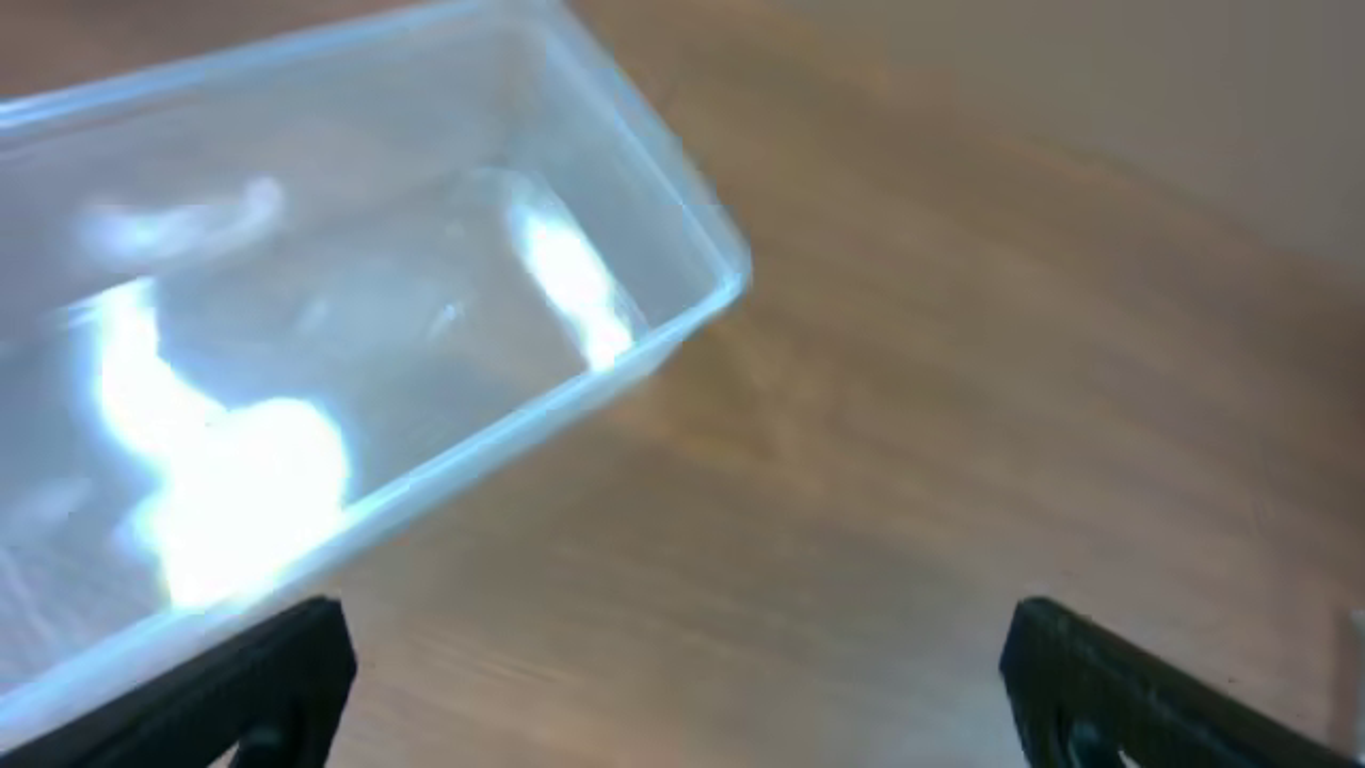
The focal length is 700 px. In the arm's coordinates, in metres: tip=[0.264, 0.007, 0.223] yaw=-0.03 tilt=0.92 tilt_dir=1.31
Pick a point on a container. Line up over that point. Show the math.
Container: at (372, 237)
Going straight down, the gripper lands at: (521, 680)
Gap right in the image ≈ -0.100 m
Gap up in the image ≈ 0.215 m
Image right, in the arm's axes = (cos(yaw), sin(yaw)) = (cos(-0.03), sin(-0.03)) = (1.000, -0.030)
Image up, in the arm's axes = (-sin(yaw), cos(yaw)) = (0.030, 1.000)
Move = gap right × image right + gap up × image up = -0.100 × (1.000, -0.030) + 0.215 × (0.030, 1.000) = (-0.094, 0.218) m
Goal = tip + move = (0.264, 0.007) + (-0.094, 0.218) = (0.170, 0.225) m
Distance to move = √((-0.094)² + 0.218²) = 0.237 m
Lined up to begin with (within 0.02 m)? 0.237 ≥ 0.02, so no
